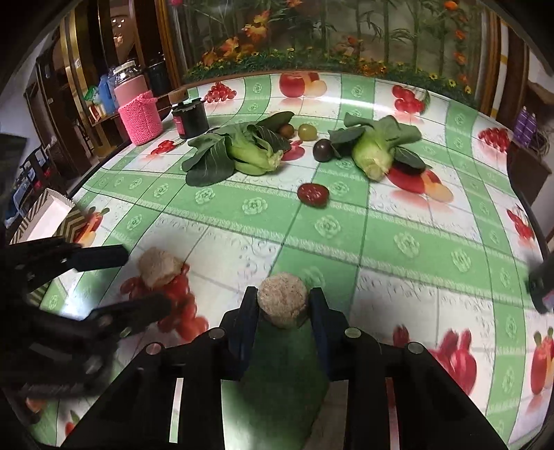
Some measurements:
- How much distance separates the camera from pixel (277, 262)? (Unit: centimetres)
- 15.1 cm
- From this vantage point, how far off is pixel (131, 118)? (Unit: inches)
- 11.3 in
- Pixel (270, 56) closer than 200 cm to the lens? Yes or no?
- yes
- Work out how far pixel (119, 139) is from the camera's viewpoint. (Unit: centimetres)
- 144.1 cm
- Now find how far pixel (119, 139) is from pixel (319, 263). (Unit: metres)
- 2.268 m
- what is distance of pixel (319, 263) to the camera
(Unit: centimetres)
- 14.8 cm
